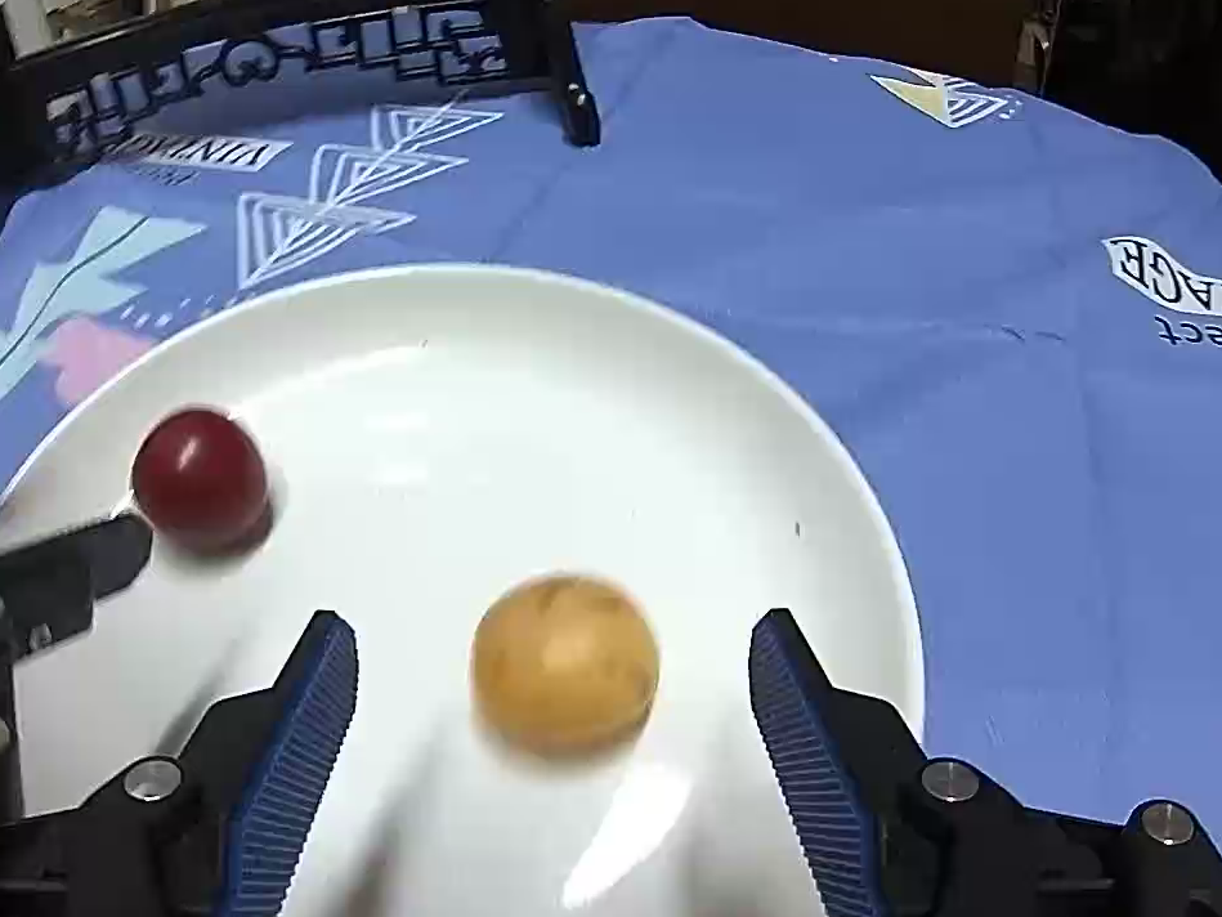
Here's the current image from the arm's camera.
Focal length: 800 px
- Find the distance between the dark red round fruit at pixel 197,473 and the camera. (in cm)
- Estimated at 19.9 cm.
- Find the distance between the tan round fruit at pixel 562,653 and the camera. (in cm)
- Estimated at 16.3 cm.
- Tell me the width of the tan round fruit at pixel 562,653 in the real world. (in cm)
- 4.1 cm or so.
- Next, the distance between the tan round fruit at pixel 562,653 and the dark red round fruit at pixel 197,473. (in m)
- Roughly 0.110 m.
